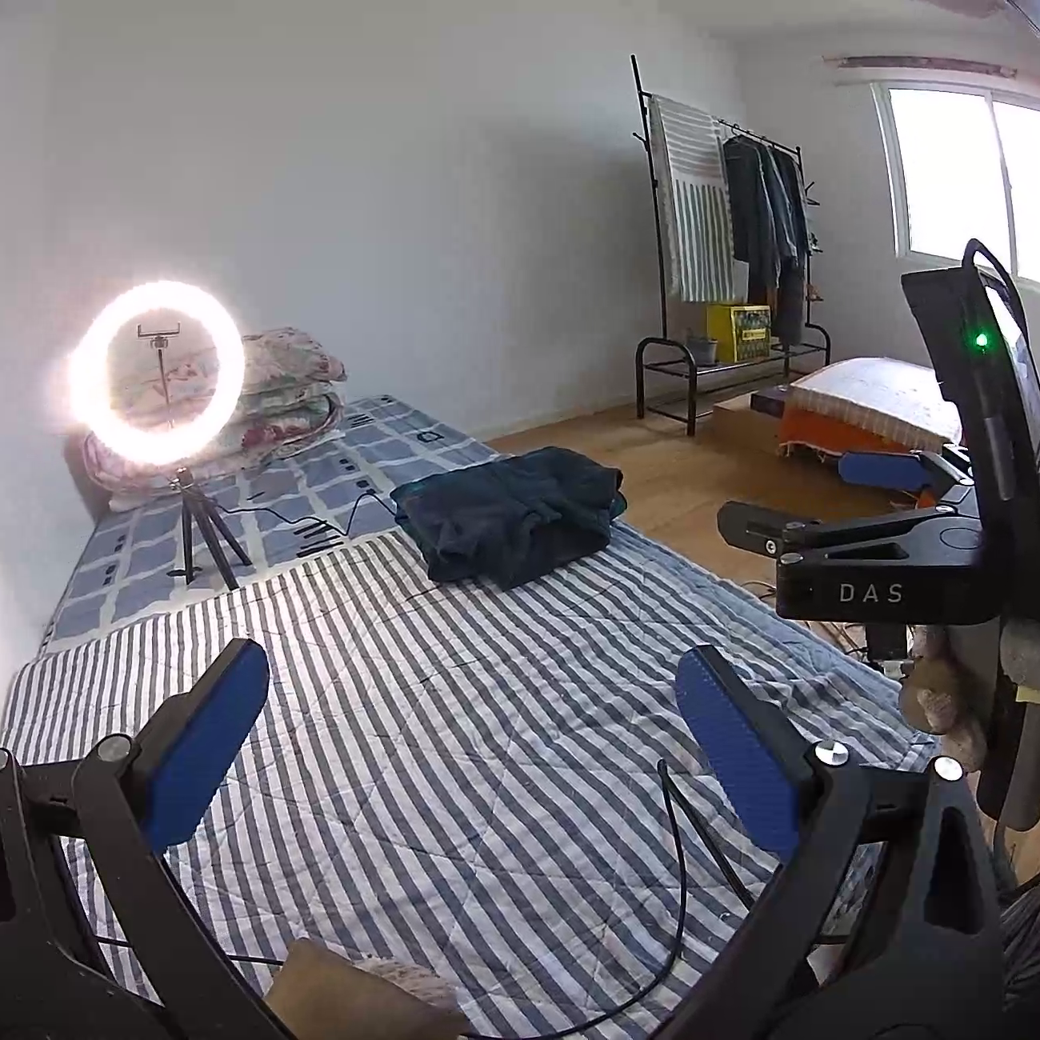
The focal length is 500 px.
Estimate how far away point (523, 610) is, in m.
0.612
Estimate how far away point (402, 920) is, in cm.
28.1
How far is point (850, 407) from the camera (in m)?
1.364
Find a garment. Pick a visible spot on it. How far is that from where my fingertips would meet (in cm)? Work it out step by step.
Where the fingertips would meet: pixel (467, 642), depth ≈ 13.1 cm
Garment: pixel (507, 522), depth ≈ 70.5 cm
Ahead = object depth - fingertip depth = 70.5 - 13.1 = 57.4 cm
Right of the fingertips ≈ 5.6 cm
Down from the fingertips ≈ -2.2 cm
Straight-line distance = sqrt(ahead^2 + right^2 + down^2) = sqrt(57.4^2 + 5.6^2 + (-2.2)^2) = 57.7 cm
